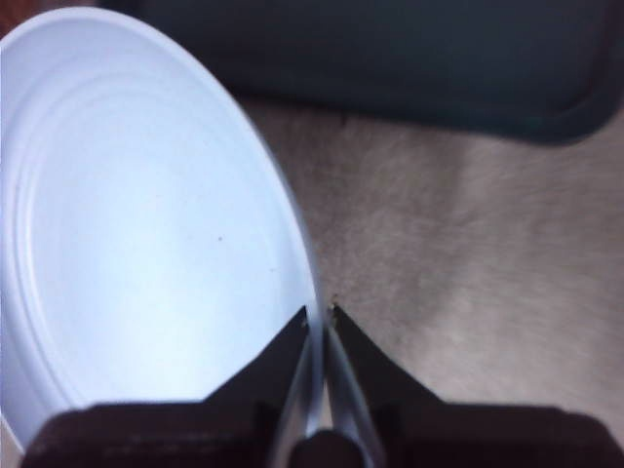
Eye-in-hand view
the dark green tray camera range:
7.3 inches
